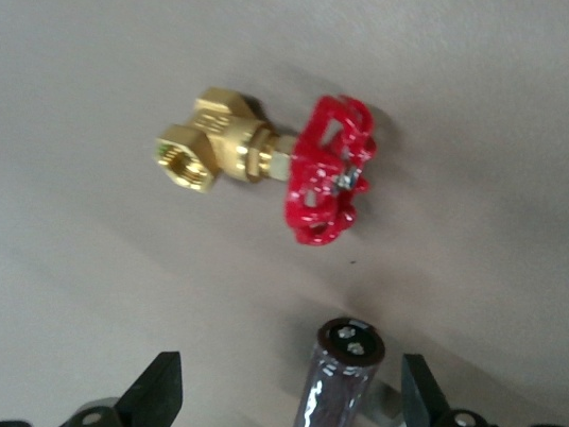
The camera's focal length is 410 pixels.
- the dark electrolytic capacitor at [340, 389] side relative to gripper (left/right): Right
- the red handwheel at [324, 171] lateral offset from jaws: Right by 1.3 cm
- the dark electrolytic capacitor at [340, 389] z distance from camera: 16.8 cm
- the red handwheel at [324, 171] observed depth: 11.9 cm
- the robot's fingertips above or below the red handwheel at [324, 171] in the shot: Below
